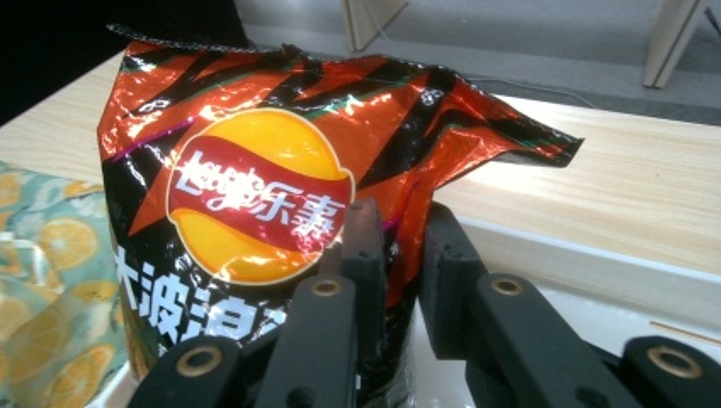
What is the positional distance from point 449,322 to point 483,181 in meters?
0.239

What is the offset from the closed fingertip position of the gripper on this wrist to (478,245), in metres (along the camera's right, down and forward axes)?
(0.069, 0.021, 0.129)

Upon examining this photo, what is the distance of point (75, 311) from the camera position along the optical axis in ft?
0.849

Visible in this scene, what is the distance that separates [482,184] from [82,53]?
1.277 meters

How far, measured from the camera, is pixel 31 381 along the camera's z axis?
229 millimetres

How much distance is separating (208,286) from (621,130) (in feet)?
1.142

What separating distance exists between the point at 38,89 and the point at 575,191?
1307 mm

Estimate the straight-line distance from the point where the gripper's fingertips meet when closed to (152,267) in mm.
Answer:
75

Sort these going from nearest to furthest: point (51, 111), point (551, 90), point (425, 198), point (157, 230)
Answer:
point (425, 198)
point (157, 230)
point (51, 111)
point (551, 90)

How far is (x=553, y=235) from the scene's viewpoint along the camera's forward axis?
0.259m

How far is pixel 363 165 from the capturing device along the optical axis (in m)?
0.105

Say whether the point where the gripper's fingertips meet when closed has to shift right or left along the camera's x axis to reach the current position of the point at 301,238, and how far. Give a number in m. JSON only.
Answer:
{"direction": "left", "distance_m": 0.025}

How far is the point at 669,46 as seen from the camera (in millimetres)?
1169

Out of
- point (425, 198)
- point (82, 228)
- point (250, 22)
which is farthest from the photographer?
point (250, 22)

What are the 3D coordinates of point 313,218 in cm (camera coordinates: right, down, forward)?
(-1.3, 0.4, 10.5)

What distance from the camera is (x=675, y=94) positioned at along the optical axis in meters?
1.218

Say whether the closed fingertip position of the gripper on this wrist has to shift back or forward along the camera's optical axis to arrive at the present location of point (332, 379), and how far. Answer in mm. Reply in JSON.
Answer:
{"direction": "back", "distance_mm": 63}

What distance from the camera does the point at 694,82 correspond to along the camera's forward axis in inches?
48.69

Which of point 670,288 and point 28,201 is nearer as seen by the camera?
point 670,288

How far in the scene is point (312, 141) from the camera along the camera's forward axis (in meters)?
0.110

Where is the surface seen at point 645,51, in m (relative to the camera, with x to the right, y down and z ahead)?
(1.078, -0.574, 1.385)

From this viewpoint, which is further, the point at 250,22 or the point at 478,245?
the point at 250,22

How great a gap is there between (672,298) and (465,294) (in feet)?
0.658

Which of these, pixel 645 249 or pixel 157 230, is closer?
pixel 157 230

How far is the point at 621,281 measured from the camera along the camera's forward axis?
211 mm

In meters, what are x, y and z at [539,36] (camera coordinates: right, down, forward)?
(0.762, -0.709, 1.555)

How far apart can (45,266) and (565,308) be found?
0.356m
